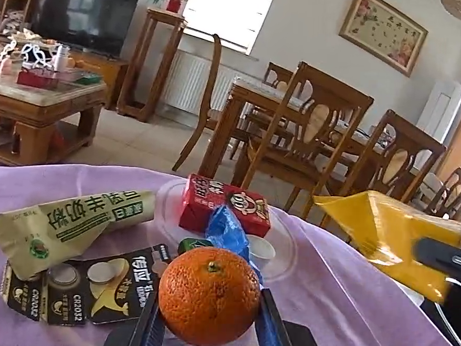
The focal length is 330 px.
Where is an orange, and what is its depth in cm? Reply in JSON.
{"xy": [210, 293], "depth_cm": 9.8}
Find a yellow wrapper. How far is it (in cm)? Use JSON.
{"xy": [40, 236], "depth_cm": 20.3}
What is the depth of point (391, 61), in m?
2.97
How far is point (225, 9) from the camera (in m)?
3.01
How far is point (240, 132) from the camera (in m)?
2.08
